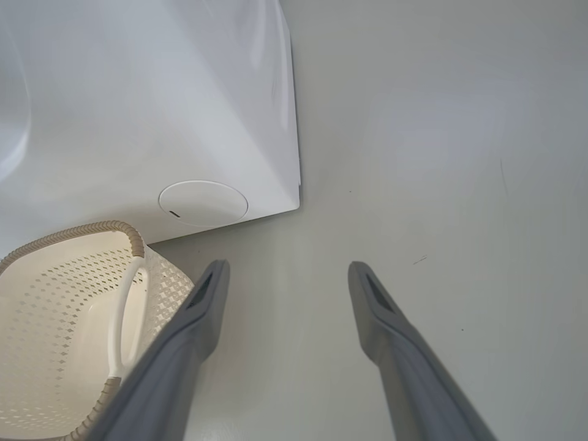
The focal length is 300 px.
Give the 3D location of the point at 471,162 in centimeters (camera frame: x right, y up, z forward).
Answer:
(20.9, 6.9, 36.2)

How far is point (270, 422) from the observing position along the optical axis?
0.302 meters

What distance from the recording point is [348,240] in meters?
0.368

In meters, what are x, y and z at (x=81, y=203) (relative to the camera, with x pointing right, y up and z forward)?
(-0.250, 0.020, 0.337)

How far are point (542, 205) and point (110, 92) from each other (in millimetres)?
412

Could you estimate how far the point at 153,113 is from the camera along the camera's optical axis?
23.5cm

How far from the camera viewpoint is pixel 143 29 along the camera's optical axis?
0.177 m

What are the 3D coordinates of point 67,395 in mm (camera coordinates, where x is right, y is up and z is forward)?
(-315, -245, 392)

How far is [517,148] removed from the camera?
1.148 feet

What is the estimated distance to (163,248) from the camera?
0.465 m

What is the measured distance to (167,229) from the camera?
15.96 inches

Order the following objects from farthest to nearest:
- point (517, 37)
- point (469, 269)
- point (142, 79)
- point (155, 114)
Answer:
point (517, 37)
point (469, 269)
point (155, 114)
point (142, 79)

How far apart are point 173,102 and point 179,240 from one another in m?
0.276

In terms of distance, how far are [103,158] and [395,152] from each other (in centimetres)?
34.2

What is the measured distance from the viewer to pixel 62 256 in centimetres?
37.8

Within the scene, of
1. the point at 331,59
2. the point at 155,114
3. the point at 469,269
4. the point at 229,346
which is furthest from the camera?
the point at 331,59

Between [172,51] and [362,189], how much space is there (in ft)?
0.895

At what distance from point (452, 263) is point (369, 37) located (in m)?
0.433

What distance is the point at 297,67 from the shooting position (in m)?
0.558

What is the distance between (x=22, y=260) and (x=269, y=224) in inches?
13.11

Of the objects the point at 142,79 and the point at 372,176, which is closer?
the point at 142,79

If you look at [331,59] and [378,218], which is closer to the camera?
[378,218]

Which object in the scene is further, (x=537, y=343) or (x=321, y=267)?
(x=321, y=267)
